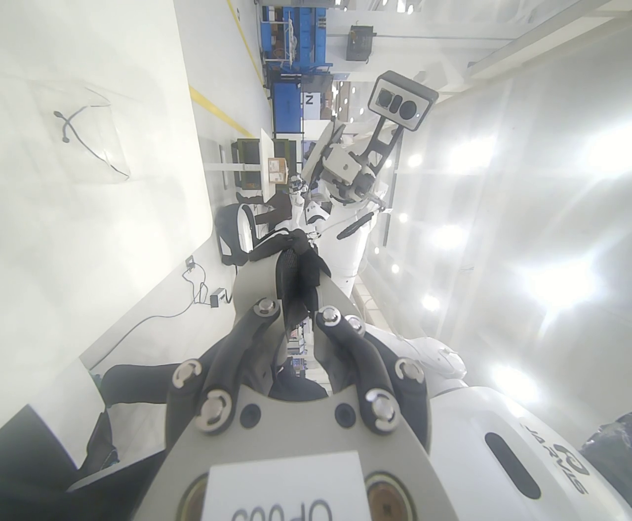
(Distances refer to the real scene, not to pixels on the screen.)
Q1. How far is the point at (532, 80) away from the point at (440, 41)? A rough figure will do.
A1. Approx. 190 centimetres.

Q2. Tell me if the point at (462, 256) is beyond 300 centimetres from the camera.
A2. Yes.

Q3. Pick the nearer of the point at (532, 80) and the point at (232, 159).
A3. The point at (232, 159).

